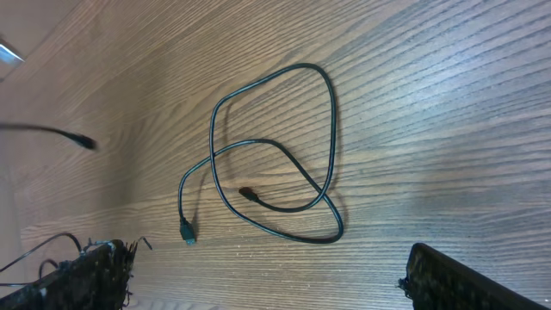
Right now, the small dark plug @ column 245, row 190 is 10 inches from the gripper tips.
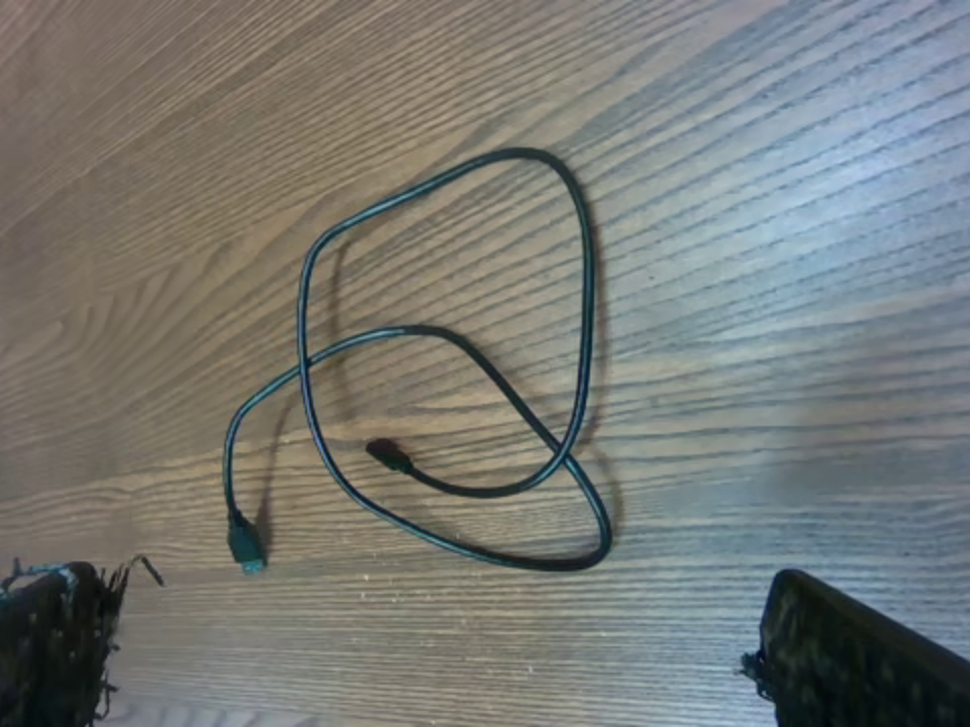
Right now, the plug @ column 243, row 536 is 12 inches from the gripper tips.
